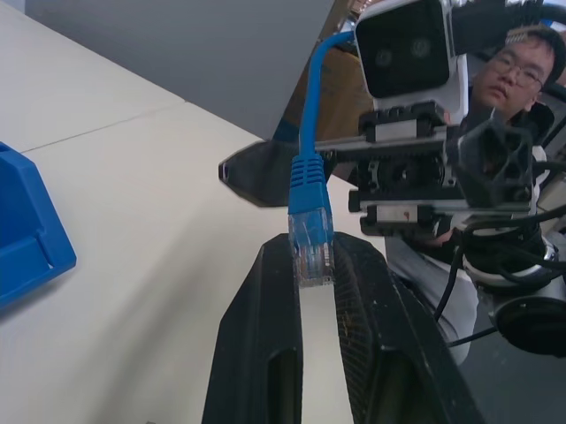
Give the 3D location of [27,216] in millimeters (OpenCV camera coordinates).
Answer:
(-145, 2, 196)

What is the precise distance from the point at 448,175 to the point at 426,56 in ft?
0.177

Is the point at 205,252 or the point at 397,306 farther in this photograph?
the point at 205,252

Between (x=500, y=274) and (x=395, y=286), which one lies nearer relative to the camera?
(x=395, y=286)

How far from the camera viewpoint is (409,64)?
15.8 centimetres

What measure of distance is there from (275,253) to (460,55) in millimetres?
138

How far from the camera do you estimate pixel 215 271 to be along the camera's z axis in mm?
295

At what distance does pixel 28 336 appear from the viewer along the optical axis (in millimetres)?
191

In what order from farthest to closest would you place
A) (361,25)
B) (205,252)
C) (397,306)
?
(205,252) → (361,25) → (397,306)

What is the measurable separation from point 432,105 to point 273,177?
77 millimetres

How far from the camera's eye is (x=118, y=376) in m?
0.196

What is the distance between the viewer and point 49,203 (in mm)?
201

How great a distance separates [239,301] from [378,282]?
28 millimetres

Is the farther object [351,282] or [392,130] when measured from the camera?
[392,130]

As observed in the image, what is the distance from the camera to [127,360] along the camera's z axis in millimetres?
205

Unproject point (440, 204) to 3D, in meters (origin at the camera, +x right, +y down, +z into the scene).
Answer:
(0.067, -0.004, 0.148)

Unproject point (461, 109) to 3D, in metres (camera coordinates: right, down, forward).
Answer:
(0.084, -0.049, 0.164)

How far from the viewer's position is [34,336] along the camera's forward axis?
19.3cm

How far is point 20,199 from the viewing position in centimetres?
19.5

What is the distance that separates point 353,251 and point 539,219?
21.6 cm

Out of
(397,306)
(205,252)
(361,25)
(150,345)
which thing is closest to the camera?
(397,306)

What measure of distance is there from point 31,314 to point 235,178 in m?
0.157

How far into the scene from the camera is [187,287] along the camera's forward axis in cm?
27.0
